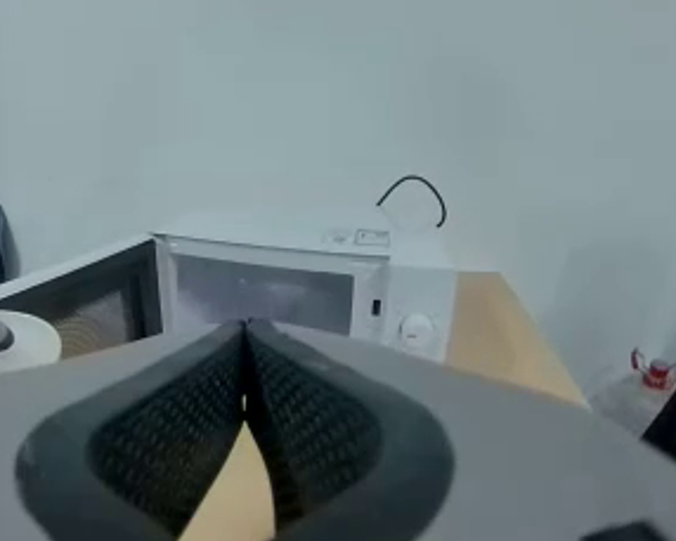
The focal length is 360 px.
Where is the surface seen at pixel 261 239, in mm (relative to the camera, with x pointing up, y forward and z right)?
(39, 481, -102)

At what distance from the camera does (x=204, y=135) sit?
931 millimetres

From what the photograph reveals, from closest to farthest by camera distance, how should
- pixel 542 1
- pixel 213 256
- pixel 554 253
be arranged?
pixel 213 256
pixel 542 1
pixel 554 253

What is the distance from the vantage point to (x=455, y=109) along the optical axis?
2.824 feet

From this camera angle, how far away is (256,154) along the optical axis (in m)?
0.94

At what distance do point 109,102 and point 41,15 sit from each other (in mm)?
522

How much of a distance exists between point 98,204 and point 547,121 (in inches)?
55.82

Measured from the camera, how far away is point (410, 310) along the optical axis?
438 millimetres

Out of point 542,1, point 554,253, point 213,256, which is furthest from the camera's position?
point 554,253

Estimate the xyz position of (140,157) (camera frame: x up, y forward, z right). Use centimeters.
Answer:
(33.1, 97.5, -62.1)

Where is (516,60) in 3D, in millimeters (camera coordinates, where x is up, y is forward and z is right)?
(496, 798, 490)

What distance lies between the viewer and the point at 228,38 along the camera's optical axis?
81.1cm

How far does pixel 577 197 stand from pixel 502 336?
0.49 m

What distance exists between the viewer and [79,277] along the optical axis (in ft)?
1.16

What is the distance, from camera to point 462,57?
805 mm

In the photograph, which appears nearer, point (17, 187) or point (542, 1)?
point (542, 1)

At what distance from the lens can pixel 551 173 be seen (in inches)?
35.88

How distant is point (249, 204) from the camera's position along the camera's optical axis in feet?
3.29

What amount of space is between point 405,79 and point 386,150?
0.632 feet

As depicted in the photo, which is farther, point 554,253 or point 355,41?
point 554,253

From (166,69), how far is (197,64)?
4.28 inches

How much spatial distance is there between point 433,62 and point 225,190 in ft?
2.23
